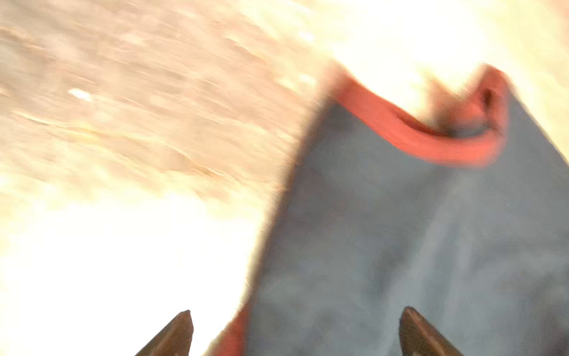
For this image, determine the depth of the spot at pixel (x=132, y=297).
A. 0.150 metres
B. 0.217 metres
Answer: A
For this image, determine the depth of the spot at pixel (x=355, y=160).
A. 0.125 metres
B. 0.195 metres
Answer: B
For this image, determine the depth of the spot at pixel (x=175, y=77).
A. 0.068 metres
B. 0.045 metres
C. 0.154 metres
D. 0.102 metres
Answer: C
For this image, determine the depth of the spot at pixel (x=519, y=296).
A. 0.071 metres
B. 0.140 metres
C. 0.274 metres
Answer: C
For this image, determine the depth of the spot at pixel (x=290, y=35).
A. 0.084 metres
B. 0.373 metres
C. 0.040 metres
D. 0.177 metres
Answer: D
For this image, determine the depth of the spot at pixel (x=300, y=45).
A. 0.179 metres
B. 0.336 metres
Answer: A
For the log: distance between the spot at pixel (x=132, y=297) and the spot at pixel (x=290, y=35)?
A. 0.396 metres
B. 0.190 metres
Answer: B
